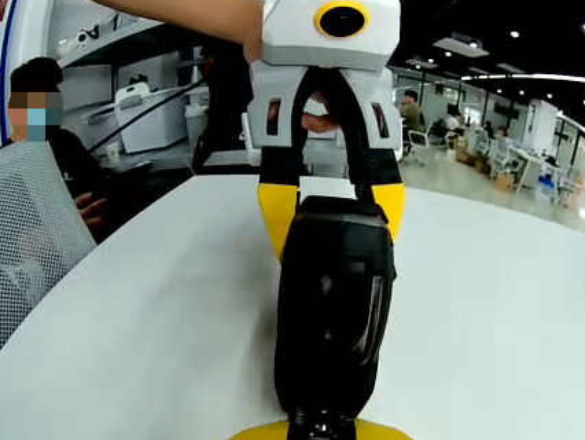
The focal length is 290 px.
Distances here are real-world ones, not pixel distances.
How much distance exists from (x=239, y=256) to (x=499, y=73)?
634.5 centimetres

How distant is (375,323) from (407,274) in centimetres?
14.4

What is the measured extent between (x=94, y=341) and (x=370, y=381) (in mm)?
181

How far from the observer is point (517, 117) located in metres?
4.447

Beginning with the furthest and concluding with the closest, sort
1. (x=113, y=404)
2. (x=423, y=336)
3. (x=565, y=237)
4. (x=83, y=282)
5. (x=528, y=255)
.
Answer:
(x=565, y=237)
(x=528, y=255)
(x=83, y=282)
(x=423, y=336)
(x=113, y=404)

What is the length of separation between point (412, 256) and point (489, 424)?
0.177 m

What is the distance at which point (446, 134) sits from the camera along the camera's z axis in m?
4.720

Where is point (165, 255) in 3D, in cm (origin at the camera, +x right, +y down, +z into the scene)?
(-12.2, 2.9, 25.9)

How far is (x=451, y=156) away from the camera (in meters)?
4.609

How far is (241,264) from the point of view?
0.246 m

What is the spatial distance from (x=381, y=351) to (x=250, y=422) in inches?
3.46

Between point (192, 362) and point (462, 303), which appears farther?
point (462, 303)

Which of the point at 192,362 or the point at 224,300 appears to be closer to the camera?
the point at 192,362

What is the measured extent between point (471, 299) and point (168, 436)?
235mm

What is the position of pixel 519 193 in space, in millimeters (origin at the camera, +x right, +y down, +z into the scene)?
(3299, -584, 3348)

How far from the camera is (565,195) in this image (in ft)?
10.029

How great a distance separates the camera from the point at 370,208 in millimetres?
124

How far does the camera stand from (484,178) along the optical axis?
3.812 meters

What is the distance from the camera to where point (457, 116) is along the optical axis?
4.919 metres

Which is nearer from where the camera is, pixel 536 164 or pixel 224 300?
pixel 224 300

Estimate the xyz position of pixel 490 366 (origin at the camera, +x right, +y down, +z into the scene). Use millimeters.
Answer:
(126, 87, 135)

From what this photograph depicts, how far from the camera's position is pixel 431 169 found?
3787mm

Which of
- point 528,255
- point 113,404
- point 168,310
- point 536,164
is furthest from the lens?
point 536,164
